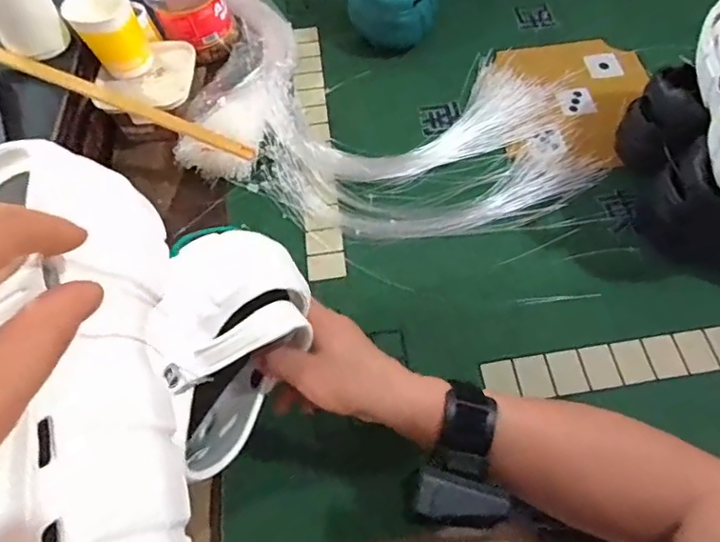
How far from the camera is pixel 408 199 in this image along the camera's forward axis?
0.589 m

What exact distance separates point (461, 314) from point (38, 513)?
0.401 m

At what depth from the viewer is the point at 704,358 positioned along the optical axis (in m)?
0.490

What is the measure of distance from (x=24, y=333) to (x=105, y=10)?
1.743ft

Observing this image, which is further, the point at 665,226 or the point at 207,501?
the point at 665,226

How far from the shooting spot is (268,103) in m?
0.617

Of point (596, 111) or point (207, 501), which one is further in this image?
point (596, 111)

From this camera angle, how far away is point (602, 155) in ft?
2.095

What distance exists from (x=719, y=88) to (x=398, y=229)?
1.074ft

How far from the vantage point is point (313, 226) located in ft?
1.935

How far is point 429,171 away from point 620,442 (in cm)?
33.5

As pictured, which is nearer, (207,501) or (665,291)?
(207,501)

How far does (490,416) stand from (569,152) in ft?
1.218

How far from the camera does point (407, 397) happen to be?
38.8 centimetres

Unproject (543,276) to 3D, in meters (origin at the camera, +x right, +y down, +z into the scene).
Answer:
(0.188, 0.005, 0.546)

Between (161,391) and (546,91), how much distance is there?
1.948 feet

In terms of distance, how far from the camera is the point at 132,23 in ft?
1.977

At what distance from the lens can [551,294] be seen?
21.37 inches

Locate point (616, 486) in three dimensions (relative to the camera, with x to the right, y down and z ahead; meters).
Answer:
(0.175, 0.145, 0.372)

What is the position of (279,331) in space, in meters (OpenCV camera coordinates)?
(-0.054, 0.040, 0.383)

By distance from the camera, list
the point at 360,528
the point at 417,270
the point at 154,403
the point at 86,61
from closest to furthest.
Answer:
the point at 154,403 → the point at 360,528 → the point at 417,270 → the point at 86,61

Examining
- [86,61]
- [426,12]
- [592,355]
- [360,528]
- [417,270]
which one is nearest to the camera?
[360,528]

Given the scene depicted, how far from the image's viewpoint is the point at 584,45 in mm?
701
